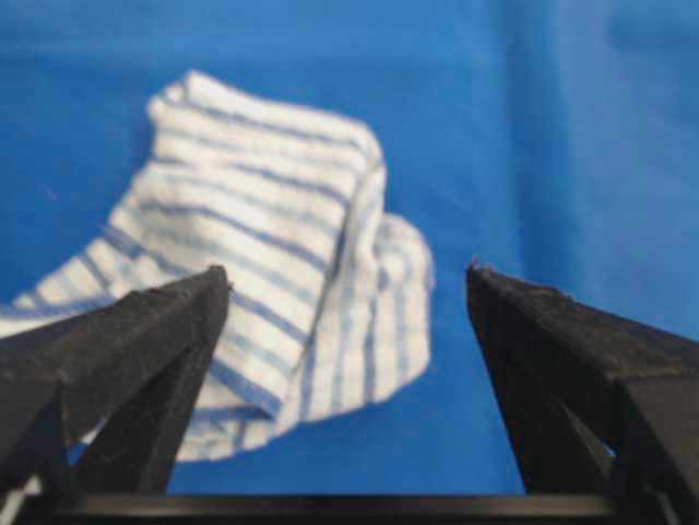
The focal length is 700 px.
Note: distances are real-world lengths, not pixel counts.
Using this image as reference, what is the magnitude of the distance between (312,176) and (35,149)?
0.455ft

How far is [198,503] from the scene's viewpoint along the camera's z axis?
8.4 centimetres

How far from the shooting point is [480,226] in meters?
0.32

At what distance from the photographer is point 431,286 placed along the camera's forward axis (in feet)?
1.03

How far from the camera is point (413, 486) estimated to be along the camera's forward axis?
11.45 inches

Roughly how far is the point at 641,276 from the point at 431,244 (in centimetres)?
9.6

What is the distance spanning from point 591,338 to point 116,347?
0.07 metres

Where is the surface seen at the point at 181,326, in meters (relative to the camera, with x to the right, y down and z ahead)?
(-0.030, 0.013, 0.135)

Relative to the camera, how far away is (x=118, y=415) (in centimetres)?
13.4

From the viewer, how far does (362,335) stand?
0.30 meters

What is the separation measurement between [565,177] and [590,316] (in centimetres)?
22.8

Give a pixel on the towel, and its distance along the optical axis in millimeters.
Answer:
(274, 252), 306 millimeters

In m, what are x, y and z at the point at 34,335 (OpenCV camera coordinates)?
(-0.049, 0.013, 0.112)

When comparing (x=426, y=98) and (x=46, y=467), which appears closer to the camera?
(x=46, y=467)

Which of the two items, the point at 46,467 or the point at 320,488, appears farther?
the point at 320,488

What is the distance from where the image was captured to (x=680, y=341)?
0.10 meters

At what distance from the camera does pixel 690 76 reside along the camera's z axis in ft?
1.15

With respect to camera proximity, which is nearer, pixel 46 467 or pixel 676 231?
pixel 46 467
